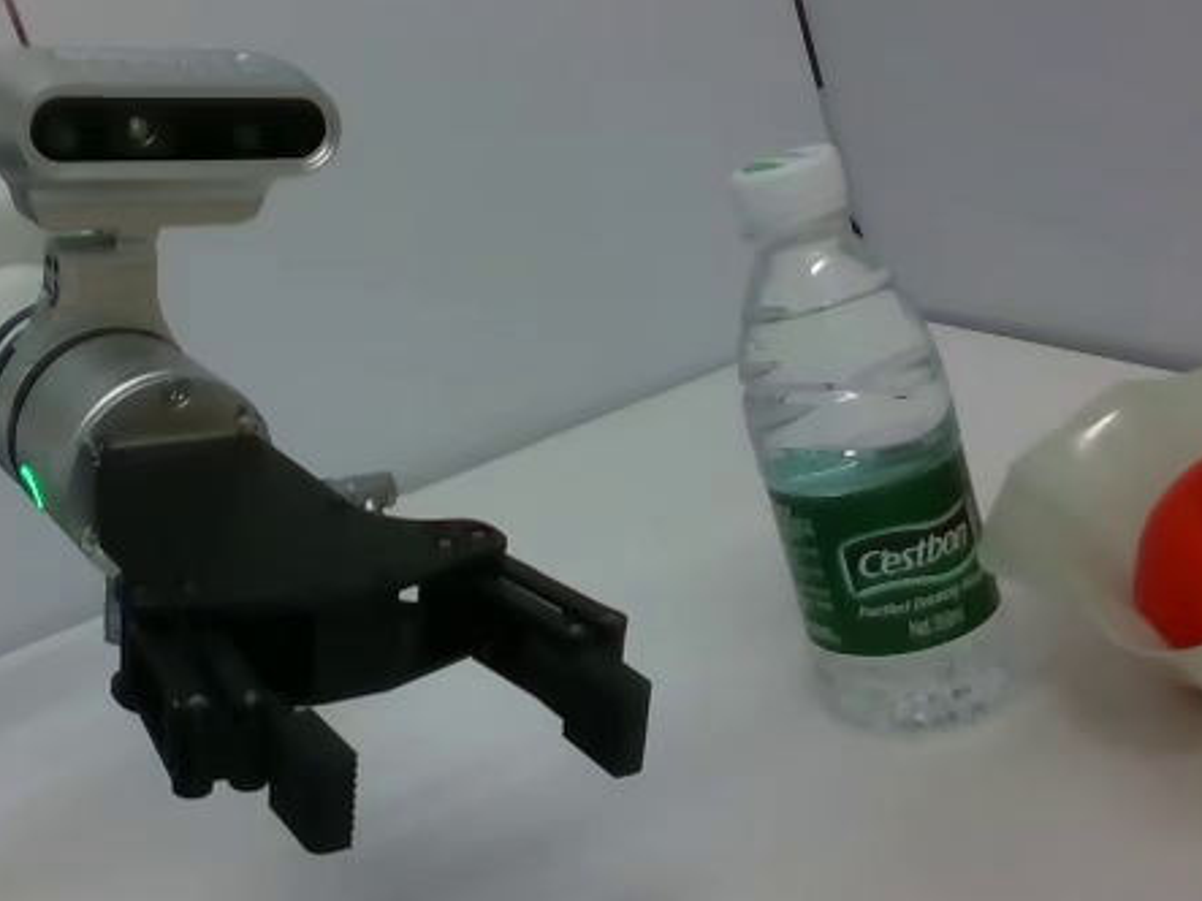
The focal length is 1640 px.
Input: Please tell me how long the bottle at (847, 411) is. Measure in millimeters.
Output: Approximately 180 mm
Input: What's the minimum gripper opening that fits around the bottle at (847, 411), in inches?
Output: Approximately 2.2 in
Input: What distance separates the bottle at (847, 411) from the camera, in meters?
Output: Approximately 0.469 m
